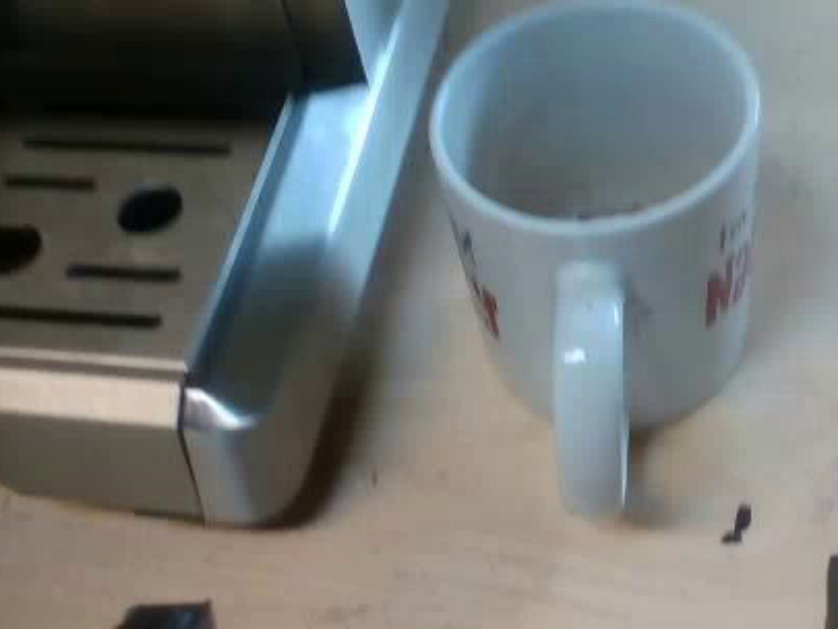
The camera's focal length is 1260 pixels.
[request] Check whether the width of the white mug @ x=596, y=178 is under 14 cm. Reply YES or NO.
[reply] YES
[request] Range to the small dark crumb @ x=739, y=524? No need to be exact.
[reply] approximately 35 cm
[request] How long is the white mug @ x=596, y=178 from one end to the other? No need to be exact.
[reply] approximately 14 cm
